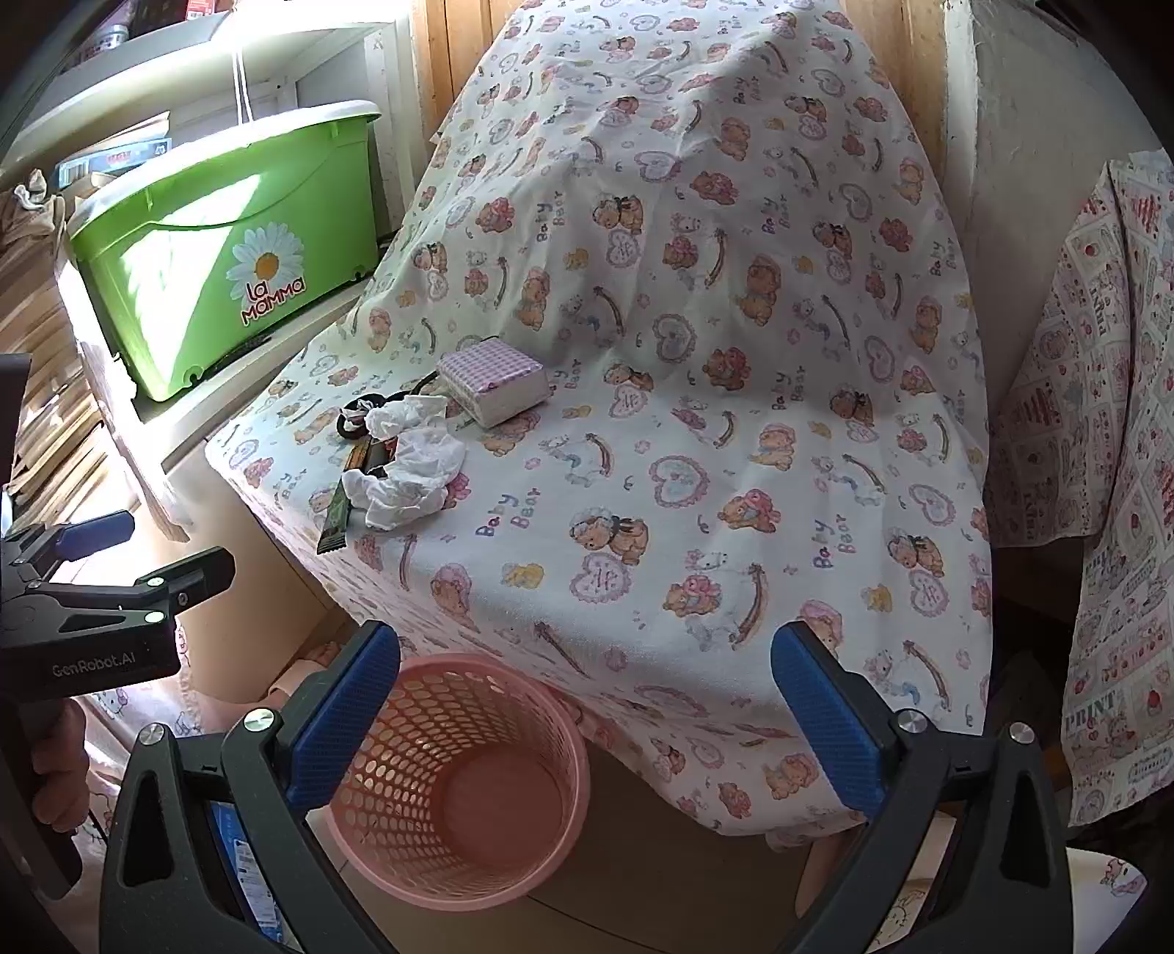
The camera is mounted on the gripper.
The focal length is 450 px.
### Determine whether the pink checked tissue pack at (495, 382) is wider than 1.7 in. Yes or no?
Yes

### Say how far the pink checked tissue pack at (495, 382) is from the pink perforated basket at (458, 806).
About 20 in

